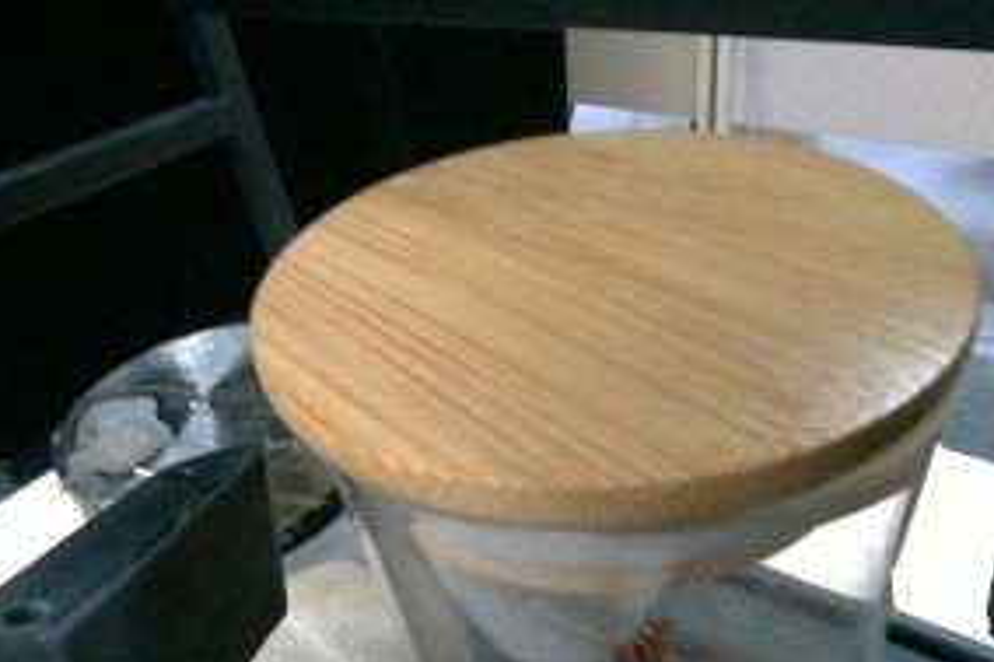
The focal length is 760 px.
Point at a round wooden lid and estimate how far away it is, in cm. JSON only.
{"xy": [603, 331], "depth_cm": 6.4}
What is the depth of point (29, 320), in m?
1.029
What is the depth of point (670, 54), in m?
1.432
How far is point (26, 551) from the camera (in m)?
0.282
